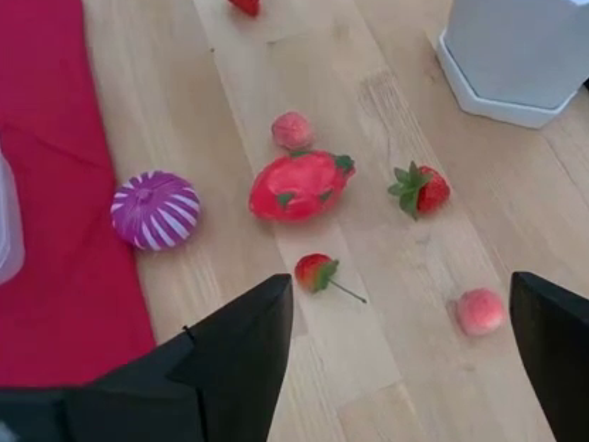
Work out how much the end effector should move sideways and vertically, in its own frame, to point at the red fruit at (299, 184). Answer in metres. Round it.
left: 0.05 metres / down: 0.03 metres

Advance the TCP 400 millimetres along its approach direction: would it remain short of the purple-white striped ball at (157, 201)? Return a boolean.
false

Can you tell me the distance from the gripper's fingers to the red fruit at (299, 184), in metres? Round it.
0.20 metres

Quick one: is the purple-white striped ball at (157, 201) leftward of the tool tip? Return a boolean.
true

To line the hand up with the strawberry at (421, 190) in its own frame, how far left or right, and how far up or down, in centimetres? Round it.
right: 4 centimetres / down: 4 centimetres

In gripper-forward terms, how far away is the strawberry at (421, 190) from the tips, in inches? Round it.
9 inches

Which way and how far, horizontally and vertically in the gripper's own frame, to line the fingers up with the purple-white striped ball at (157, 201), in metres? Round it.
left: 0.14 metres / down: 0.04 metres

